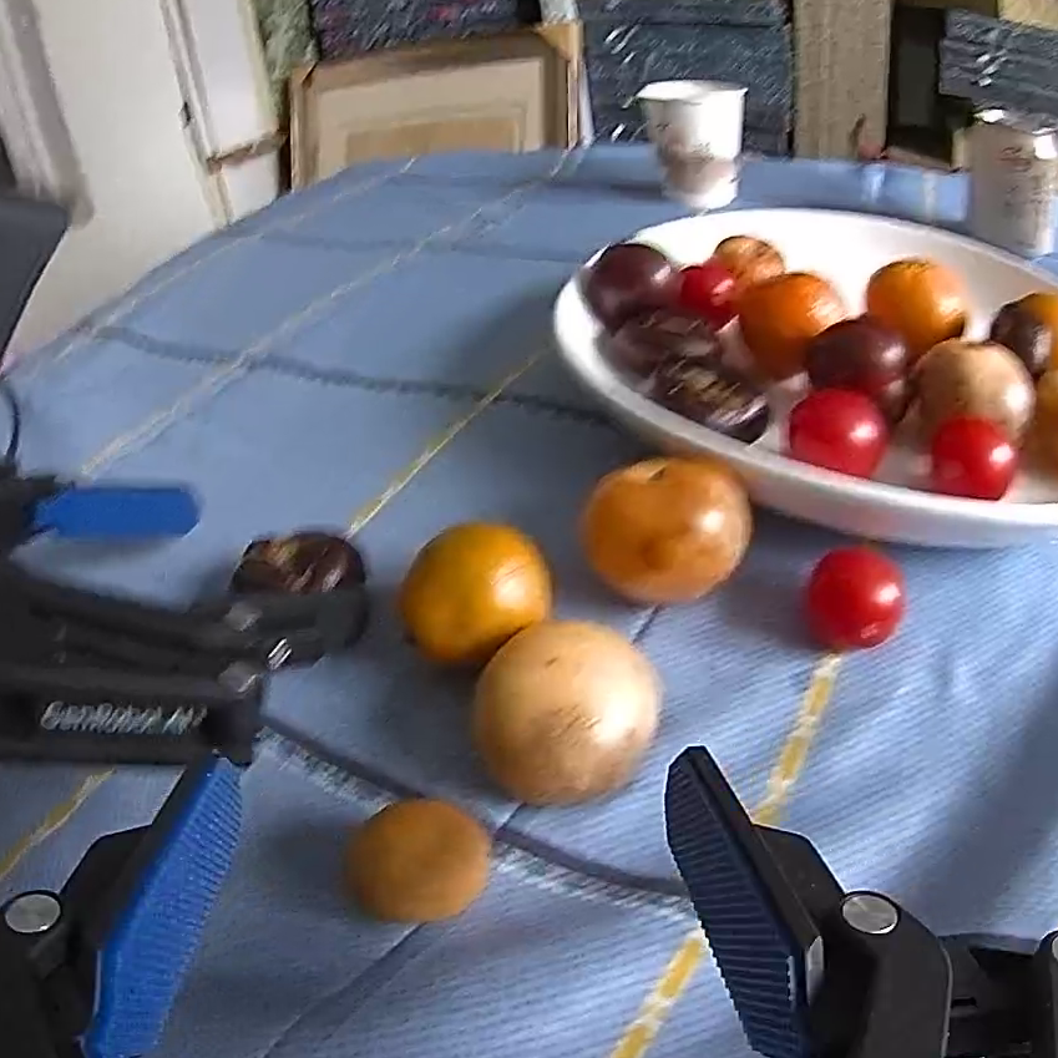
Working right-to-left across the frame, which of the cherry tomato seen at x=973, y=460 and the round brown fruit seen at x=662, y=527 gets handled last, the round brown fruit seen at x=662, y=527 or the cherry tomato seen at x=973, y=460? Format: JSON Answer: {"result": "the round brown fruit"}
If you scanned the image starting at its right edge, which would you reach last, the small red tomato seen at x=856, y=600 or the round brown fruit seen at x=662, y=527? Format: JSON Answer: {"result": "the round brown fruit"}
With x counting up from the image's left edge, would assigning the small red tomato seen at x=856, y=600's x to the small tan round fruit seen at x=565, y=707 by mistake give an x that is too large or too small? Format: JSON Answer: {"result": "too large"}
